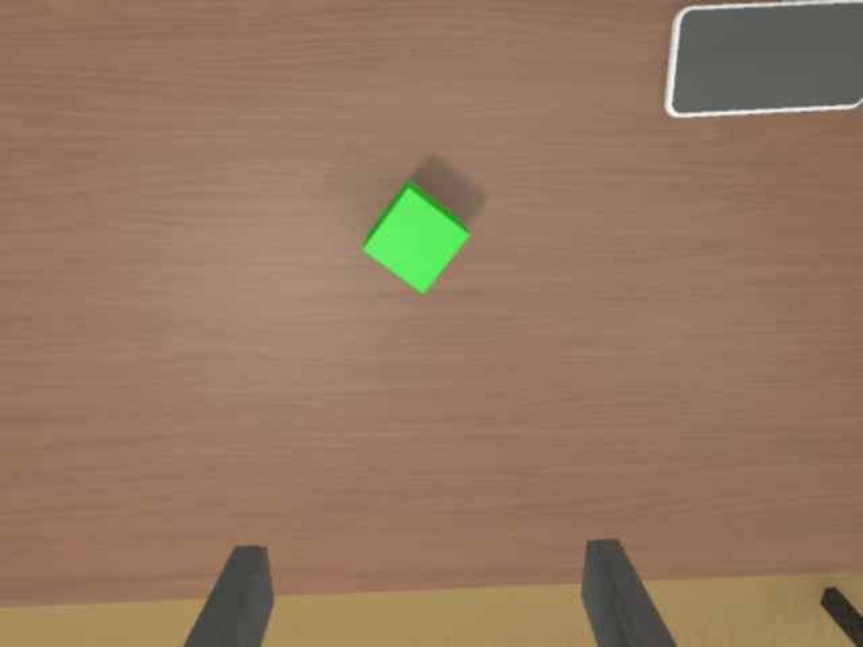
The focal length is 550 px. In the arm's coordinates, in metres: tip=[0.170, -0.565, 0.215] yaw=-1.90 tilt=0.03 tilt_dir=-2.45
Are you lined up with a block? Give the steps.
Block: at (415, 236)
Spot straight below the gripper: (412, 261)
Error right in the image: about 0.002 m
Error up in the image: about 0.018 m
Image right, in the arm's axes = (cos(yaw), sin(yaw)) = (cos(-1.90), sin(-1.90)) = (-0.323, -0.946)
Image up, in the arm's axes = (-sin(yaw), cos(yaw)) = (0.946, -0.323)
Move = error right * image right + error up * image up = 0.002 * (-0.323, -0.946) + 0.018 * (0.946, -0.323) = (0.016, -0.008) m
New position = tip + move = (0.170, -0.565) + (0.016, -0.008) = (0.186, -0.573) m
Distance to move = sqrt(0.016^2 + (-0.008)^2) = 0.018 m
Lined up (within 0.02 m)? 0.018 < 0.02, so yes
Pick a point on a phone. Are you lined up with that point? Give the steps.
Phone: at (766, 58)
Spot straight below the gripper: (412, 261)
Error right in the image: about 0.247 m
Error up in the image: about 0.127 m
Image right, in the arm's axes = (cos(yaw), sin(yaw)) = (cos(-1.90), sin(-1.90)) = (-0.323, -0.946)
Image up, in the arm's axes = (-sin(yaw), cos(yaw)) = (0.946, -0.323)
Move = error right * image right + error up * image up = 0.247 * (-0.323, -0.946) + 0.127 * (0.946, -0.323) = (0.040, -0.275) m
New position = tip + move = (0.170, -0.565) + (0.040, -0.275) = (0.210, -0.840) m
Distance to move = sqrt(0.040^2 + (-0.275)^2) = 0.278 m
Lined up (within 0.02 m)? 0.278 >= 0.02, so no
